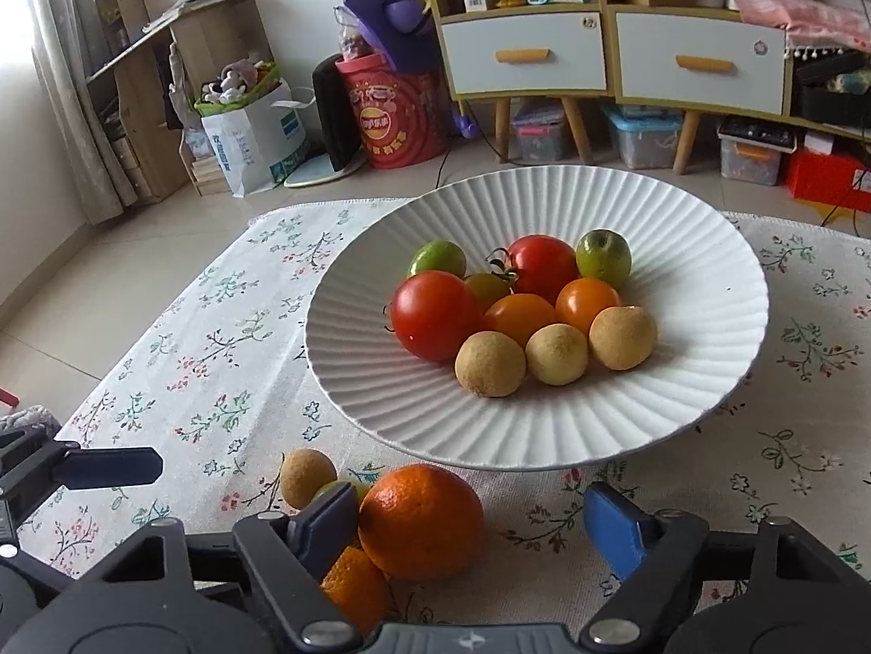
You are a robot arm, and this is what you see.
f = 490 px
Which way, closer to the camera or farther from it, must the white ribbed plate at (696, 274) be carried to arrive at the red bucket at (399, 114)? farther
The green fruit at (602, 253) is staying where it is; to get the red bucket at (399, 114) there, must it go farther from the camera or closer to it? closer
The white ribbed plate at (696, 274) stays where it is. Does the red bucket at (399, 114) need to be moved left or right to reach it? right
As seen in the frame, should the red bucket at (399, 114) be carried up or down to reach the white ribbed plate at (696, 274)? down
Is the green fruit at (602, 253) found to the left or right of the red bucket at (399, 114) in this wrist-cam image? right
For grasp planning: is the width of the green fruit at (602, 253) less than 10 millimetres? no
